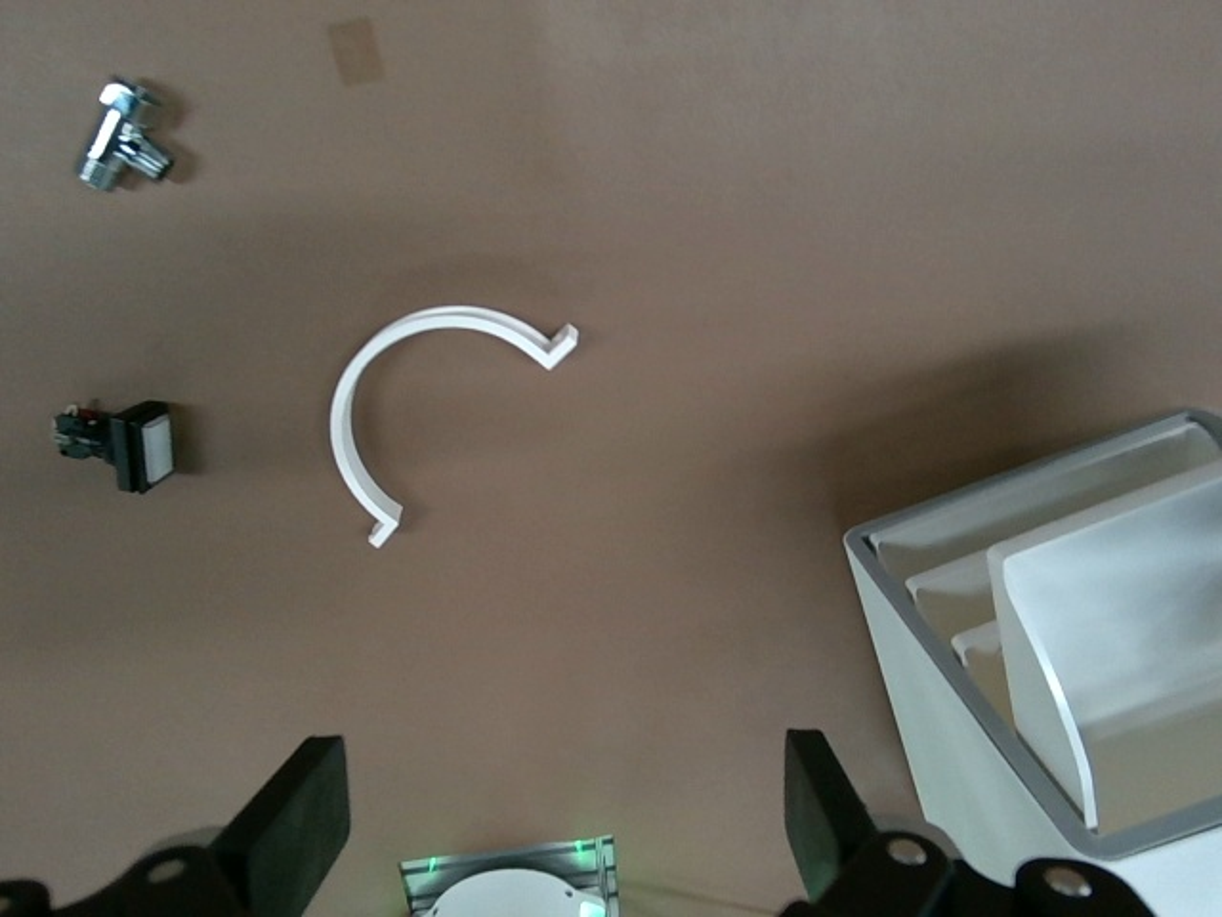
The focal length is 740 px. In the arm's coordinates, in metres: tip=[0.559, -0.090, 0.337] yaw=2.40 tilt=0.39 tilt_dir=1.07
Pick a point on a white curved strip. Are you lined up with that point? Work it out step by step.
White curved strip: pixel (545, 348)
Spot straight below the gripper: (543, 328)
Error right in the picture ≈ 0.000 m
Error up in the picture ≈ -0.009 m
Picture right, in the arm's axes = (cos(yaw), sin(yaw)) = (cos(2.40), sin(2.40)) = (-0.737, 0.675)
Picture up, in the arm's axes = (-sin(yaw), cos(yaw)) = (-0.675, -0.737)
Move = error right × picture right + error up × picture up = 0.000 × (-0.737, 0.675) + (-0.009) × (-0.675, -0.737) = (0.006, 0.007) m
New position = tip + move = (0.559, -0.090) + (0.006, 0.007) = (0.565, -0.083) m
Distance to move = √(0.006² + 0.007²) = 0.009 m
Lined up (within 0.02 m)? 0.009 < 0.02, so yes
